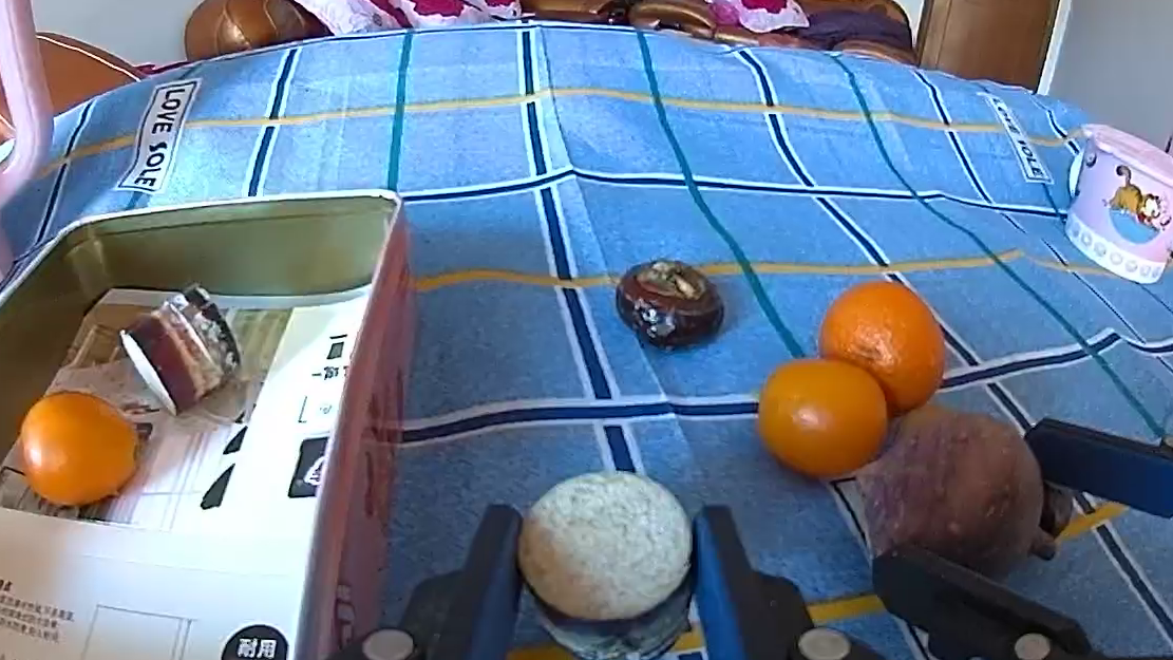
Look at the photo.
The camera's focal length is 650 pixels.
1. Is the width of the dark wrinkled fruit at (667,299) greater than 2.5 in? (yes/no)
no
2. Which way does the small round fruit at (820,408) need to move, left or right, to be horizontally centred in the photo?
left
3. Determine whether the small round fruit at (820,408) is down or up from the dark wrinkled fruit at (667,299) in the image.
down
